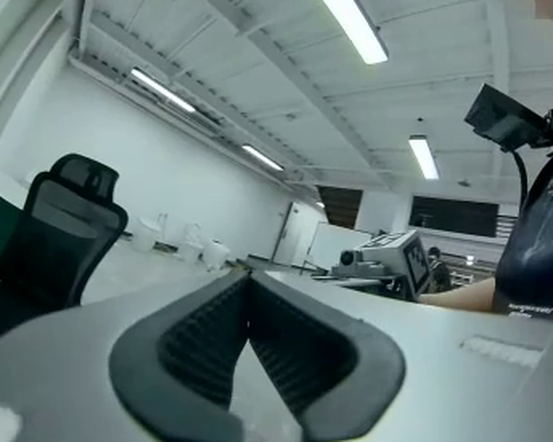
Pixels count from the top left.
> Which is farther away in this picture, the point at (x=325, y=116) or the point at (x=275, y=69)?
The point at (x=325, y=116)
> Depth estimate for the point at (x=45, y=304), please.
Approx. 2.6 ft
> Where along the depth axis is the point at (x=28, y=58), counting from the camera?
Approx. 4.9 ft
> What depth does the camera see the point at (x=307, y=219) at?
Approx. 17.6 ft
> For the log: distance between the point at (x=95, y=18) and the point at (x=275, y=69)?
Approx. 8.0 ft
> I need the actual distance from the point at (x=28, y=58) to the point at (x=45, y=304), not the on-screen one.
Approx. 9.5 ft
